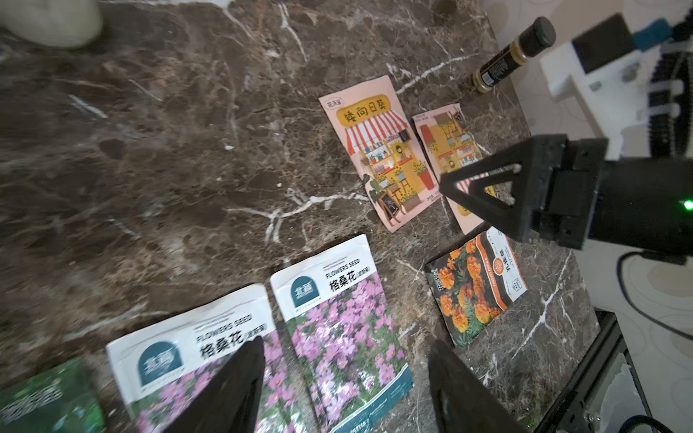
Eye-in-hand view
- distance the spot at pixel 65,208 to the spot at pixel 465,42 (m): 0.568
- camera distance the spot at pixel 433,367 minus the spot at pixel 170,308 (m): -0.104
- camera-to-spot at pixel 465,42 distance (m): 0.430
